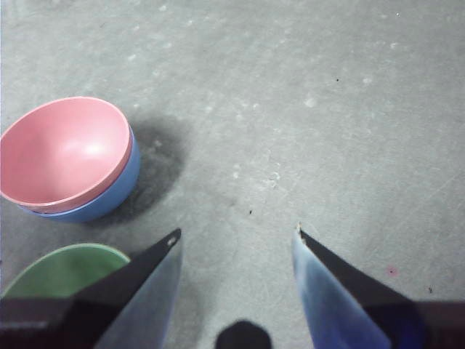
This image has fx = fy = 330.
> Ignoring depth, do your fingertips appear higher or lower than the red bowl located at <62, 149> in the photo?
lower
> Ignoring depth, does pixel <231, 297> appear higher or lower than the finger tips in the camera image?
lower
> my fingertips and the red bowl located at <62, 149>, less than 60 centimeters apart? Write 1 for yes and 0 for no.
1
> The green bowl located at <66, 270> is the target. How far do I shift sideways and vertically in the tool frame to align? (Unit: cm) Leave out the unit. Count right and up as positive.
[-17.1, -13.6]
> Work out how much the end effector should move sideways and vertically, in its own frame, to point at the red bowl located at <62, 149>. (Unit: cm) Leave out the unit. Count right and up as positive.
[-22.5, -5.1]
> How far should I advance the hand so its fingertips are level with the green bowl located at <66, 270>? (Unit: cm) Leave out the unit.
15.6
